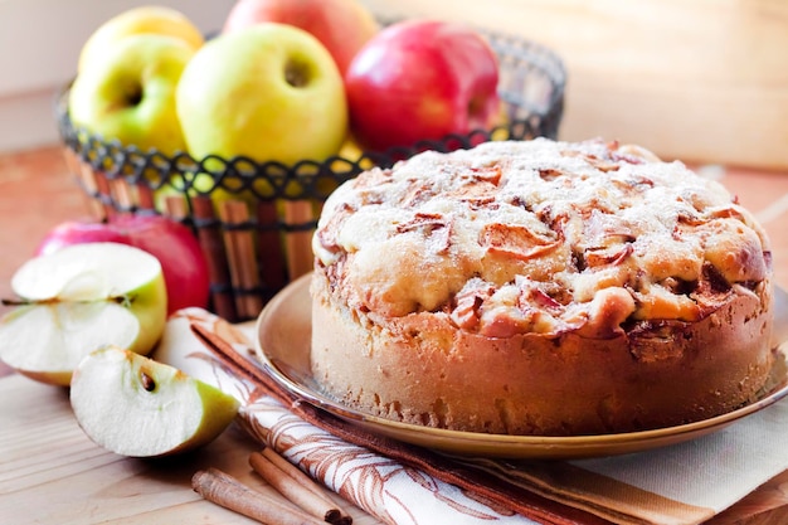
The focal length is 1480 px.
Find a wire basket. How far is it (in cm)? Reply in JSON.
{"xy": [282, 195], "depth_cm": 71.7}
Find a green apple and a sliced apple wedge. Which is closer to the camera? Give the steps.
Green apple: pixel (263, 97), depth ~ 71.8 cm
Sliced apple wedge: pixel (146, 404), depth ~ 59.5 cm
Depths: 59.5 < 71.8
Closer to the camera: sliced apple wedge
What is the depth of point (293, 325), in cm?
64.1
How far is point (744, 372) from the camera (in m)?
0.557
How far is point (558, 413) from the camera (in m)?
0.538
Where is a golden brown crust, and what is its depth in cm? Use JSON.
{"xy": [539, 291], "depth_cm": 53.6}
